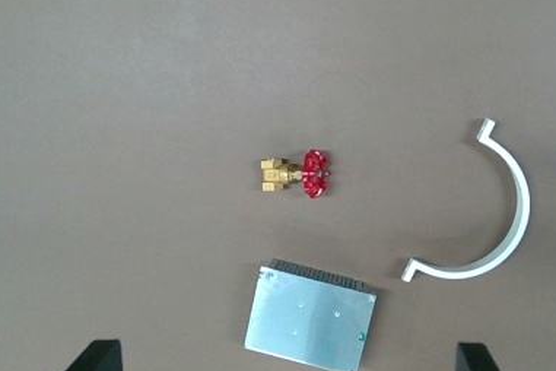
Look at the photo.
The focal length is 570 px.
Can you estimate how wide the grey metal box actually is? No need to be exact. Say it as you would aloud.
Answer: One hundred twenty-eight millimetres
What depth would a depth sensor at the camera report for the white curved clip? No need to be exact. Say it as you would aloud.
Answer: Six hundred thirteen millimetres
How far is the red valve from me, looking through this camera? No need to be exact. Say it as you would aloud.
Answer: Six hundred one millimetres
